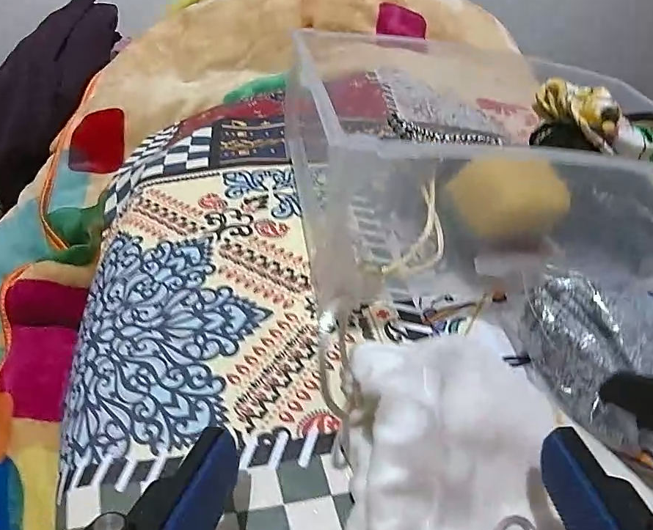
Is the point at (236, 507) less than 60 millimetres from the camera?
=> no
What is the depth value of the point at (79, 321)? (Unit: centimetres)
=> roughly 35.6 centimetres
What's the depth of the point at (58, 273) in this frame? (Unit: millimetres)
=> roughly 348 millimetres
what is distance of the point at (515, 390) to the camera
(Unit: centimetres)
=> roughly 12.5 centimetres
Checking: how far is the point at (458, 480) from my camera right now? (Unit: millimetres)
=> roughly 102 millimetres
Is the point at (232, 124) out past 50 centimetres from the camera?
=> no
